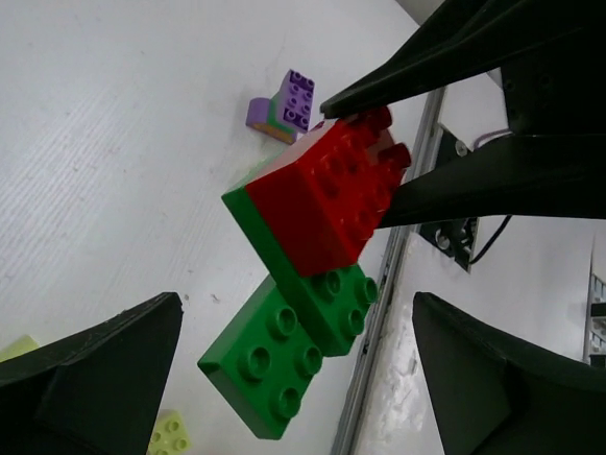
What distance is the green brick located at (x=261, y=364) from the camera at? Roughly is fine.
11 cm
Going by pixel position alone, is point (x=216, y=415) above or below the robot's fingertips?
Below
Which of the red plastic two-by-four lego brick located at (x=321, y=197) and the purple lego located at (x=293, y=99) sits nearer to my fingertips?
The red plastic two-by-four lego brick
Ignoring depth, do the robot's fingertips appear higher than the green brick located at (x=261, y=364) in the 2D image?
Yes
